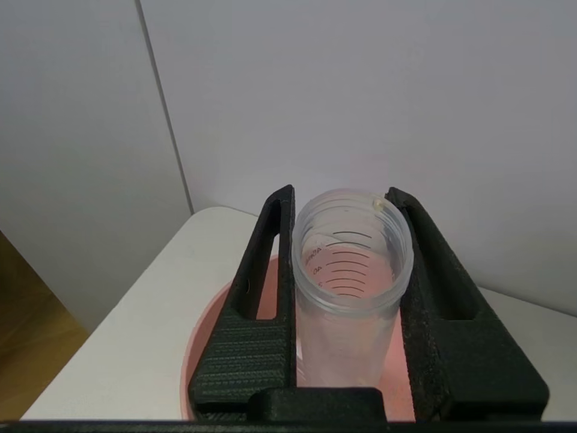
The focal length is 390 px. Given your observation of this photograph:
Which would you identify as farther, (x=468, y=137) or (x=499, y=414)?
(x=468, y=137)

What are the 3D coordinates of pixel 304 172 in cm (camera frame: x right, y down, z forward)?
(1.3, -3.5, 30.7)

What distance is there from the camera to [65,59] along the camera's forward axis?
1.023 ft

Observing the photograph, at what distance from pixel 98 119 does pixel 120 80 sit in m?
0.062

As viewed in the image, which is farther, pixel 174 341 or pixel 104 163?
pixel 104 163

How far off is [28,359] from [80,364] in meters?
1.021

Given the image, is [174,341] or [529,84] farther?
[174,341]

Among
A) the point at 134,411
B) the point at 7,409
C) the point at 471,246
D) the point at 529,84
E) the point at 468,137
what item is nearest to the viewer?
the point at 529,84

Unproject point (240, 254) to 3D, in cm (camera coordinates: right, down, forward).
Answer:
(-4.3, 3.4, 35.2)

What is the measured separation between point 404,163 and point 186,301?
20.3 cm

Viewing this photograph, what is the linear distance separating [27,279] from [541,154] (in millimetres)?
1469

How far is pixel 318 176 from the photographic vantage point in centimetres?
30.4

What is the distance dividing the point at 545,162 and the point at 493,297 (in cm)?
13.1

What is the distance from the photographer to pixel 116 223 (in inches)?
19.14

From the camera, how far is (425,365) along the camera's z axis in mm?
75

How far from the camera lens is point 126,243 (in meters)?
0.517

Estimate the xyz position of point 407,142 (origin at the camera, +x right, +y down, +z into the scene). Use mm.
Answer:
(79, -49, 252)

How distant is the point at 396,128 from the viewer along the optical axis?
24.8 cm

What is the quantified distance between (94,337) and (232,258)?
0.122 m

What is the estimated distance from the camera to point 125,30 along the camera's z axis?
0.886 ft

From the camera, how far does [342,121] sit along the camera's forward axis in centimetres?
25.9

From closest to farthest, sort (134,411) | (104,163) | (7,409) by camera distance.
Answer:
(134,411), (104,163), (7,409)

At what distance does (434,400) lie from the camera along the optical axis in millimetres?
69
